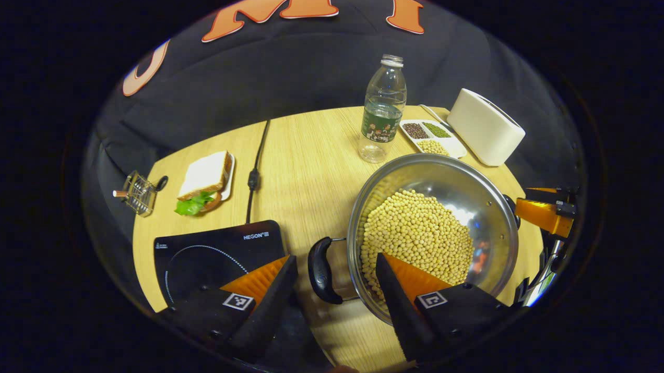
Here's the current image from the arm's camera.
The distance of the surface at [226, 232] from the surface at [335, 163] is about 385mm.
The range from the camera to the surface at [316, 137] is 597mm.
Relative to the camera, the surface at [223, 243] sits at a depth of 291mm.
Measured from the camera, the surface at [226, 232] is 308mm away.
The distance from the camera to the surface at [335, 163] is 516mm.
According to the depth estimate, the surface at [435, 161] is 348mm from the camera.
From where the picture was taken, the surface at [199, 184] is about 394mm away.
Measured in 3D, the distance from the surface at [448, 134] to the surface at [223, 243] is 932mm.
